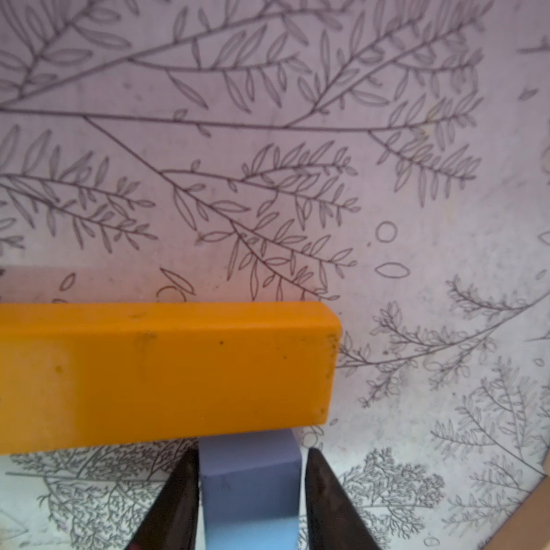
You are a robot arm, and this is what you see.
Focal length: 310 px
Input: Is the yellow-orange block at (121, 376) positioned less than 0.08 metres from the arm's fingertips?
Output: Yes
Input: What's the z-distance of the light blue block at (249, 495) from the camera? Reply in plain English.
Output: Its depth is about 0.081 metres.
